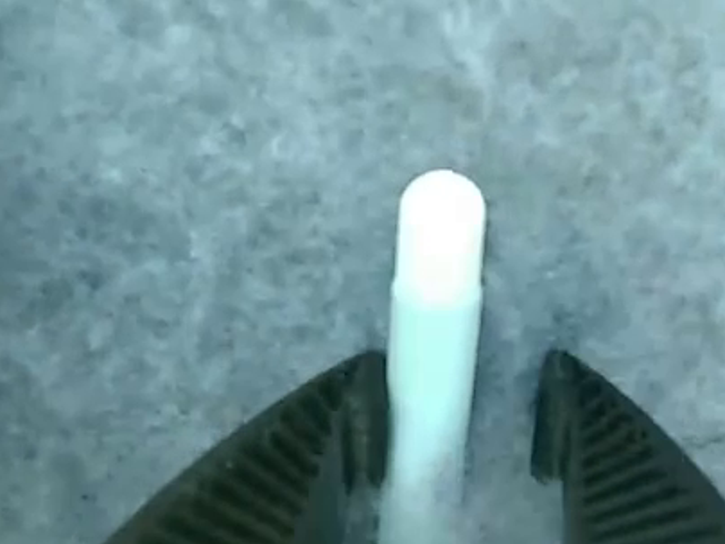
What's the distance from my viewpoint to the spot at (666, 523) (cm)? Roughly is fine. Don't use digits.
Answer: Nine centimetres.
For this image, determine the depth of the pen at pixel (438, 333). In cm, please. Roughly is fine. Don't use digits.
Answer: Eleven centimetres.
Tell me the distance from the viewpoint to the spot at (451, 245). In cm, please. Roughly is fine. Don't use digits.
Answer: Eleven centimetres.
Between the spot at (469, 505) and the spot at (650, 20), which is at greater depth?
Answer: The spot at (469, 505).
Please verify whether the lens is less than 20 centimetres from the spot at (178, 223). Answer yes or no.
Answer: Yes.
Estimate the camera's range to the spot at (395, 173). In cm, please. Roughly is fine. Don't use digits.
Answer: Eleven centimetres.
